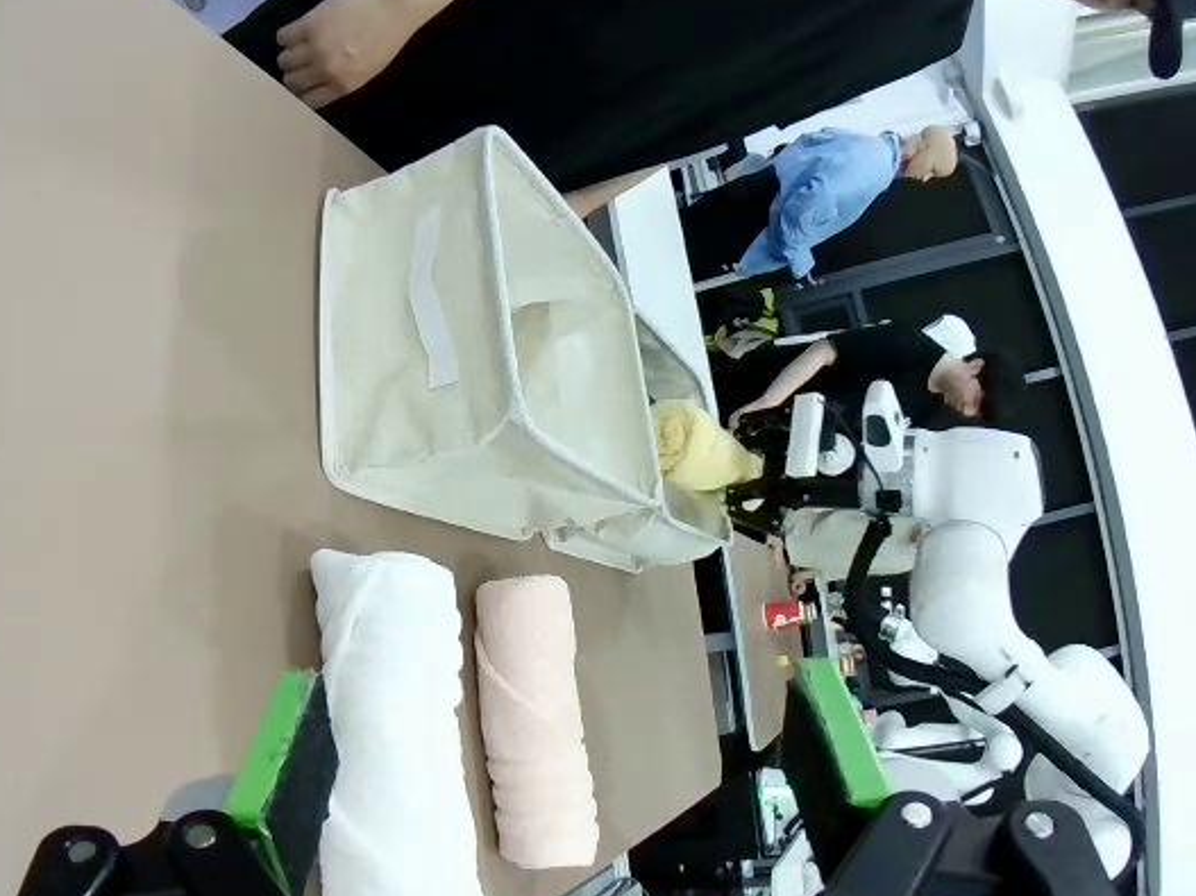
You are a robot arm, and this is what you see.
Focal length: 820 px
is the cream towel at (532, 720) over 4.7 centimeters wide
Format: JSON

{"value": true}

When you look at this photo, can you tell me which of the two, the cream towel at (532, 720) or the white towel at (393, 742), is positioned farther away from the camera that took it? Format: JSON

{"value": "cream towel"}

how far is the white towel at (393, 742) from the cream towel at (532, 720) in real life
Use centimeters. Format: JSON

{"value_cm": 18.2}

